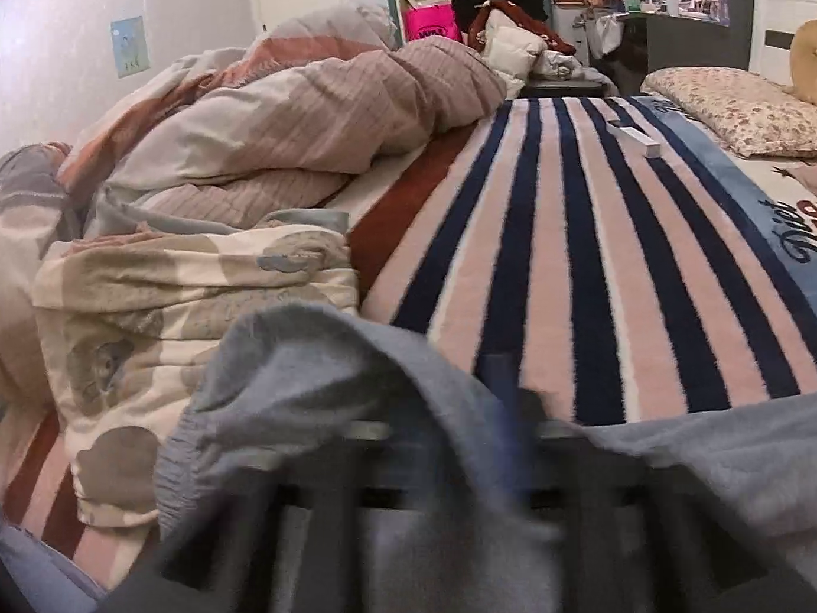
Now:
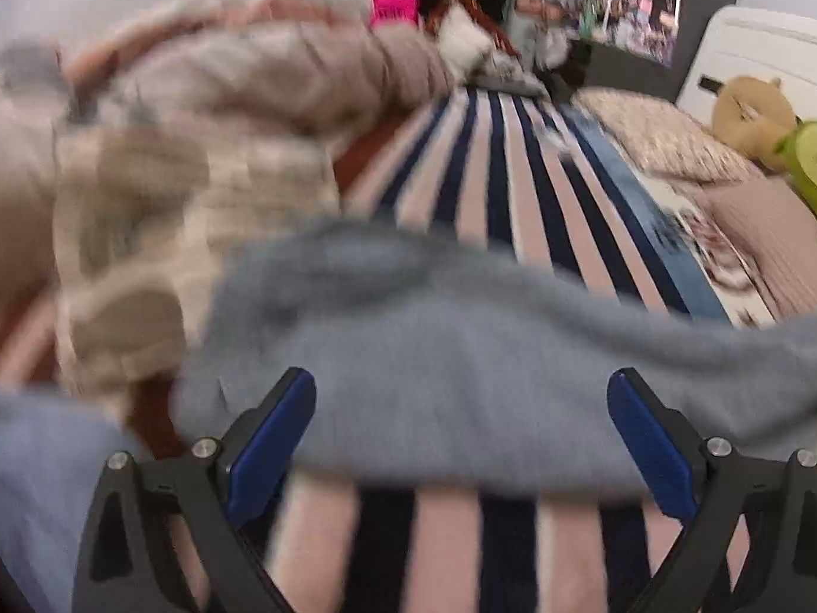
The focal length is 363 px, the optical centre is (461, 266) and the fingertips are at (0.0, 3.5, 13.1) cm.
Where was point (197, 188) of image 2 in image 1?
[170, 300]
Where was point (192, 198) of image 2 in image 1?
[166, 312]
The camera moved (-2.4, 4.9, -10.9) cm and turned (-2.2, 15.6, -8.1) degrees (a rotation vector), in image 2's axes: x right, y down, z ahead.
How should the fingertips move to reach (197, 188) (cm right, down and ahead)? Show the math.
Match in image 1: (170, 300)
Lens distortion: too large to triangulate
Depth ≈ 23.5 cm
Right of the camera ≈ -21.7 cm
Down from the camera ≈ -6.4 cm
Offset = (right, down, depth) - fingertips = (-21.7, -6.4, 23.5) - (0.0, 3.5, 13.1) = (-21.7, -9.9, 10.4) cm
Between the fingers? no
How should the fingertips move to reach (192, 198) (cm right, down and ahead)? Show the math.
Match in image 1: (166, 312)
Lens distortion: too large to triangulate
Depth ≈ 23.1 cm
Right of the camera ≈ -21.9 cm
Down from the camera ≈ -5.6 cm
Offset = (right, down, depth) - fingertips = (-21.9, -5.6, 23.1) - (0.0, 3.5, 13.1) = (-21.9, -9.1, 10.0) cm
Between the fingers? no
